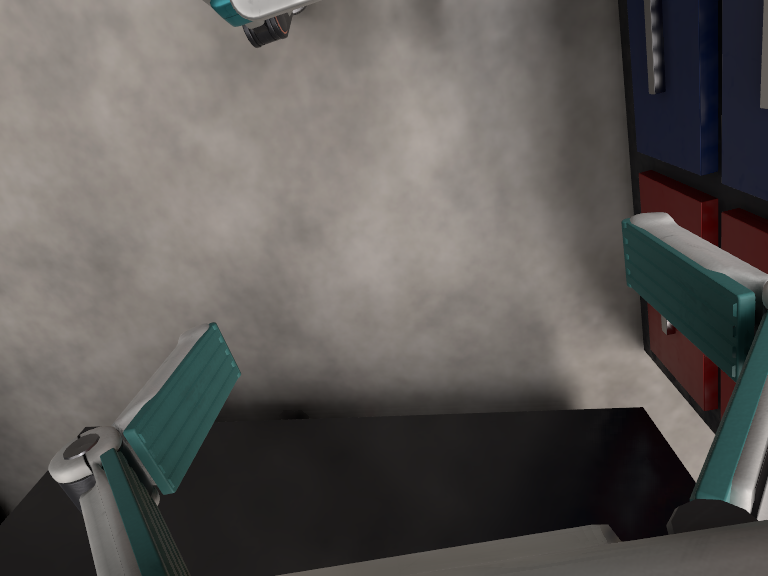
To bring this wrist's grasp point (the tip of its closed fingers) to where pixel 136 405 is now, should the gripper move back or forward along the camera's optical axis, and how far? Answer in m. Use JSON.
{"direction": "back", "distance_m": 0.037}

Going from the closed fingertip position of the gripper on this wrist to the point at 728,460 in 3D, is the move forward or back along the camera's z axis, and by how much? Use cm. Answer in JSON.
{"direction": "back", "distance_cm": 10.2}

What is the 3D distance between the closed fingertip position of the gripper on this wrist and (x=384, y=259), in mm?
1190

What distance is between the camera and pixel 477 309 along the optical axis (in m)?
1.417

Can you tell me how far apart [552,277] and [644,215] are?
1279 millimetres

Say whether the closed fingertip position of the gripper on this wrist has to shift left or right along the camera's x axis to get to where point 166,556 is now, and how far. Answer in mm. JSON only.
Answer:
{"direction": "left", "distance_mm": 50}

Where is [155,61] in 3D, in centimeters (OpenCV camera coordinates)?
(-55.3, -54.8, 116.0)

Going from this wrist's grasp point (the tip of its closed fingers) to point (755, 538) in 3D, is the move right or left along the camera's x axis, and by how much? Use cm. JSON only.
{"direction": "right", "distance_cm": 2.3}

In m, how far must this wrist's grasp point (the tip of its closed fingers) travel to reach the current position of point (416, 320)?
1.274

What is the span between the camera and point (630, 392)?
1525 millimetres

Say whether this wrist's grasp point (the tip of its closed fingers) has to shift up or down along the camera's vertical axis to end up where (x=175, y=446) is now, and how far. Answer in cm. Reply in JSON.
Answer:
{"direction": "down", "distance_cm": 4.1}

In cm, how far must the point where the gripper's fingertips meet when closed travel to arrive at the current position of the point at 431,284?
122.2

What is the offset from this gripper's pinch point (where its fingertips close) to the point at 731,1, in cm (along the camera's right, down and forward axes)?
(48.0, -40.9, 50.5)

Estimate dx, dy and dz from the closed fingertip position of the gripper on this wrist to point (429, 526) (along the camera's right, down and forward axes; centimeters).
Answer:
(7.8, 45.8, 76.0)

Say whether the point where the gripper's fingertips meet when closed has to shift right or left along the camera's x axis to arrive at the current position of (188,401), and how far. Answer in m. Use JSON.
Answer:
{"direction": "left", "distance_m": 0.072}

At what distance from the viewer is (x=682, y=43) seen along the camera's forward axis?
0.818 metres

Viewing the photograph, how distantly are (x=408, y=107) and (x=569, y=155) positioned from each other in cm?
42.7

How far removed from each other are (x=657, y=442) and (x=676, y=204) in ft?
1.742

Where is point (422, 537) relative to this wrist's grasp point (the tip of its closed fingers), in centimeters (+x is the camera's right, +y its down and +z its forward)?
(6.2, 46.9, 73.9)

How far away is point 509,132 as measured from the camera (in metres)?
1.202
